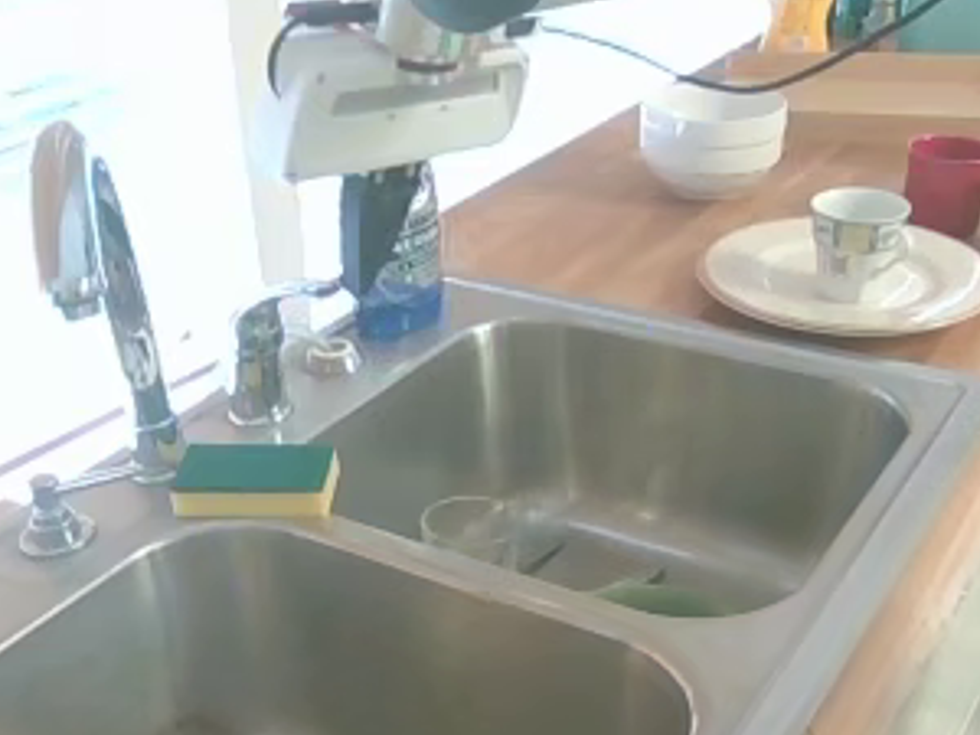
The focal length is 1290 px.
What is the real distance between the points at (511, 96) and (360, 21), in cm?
14.2
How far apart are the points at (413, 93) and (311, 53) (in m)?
0.088
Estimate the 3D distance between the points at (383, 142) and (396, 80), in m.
0.037
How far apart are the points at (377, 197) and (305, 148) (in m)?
0.088
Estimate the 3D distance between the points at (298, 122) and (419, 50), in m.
0.082
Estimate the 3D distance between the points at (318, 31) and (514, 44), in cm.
14.5
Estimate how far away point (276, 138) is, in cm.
73.1
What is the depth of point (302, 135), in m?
0.731
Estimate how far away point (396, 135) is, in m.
0.788
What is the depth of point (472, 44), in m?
0.752
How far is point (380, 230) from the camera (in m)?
0.840
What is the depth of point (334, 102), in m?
0.738
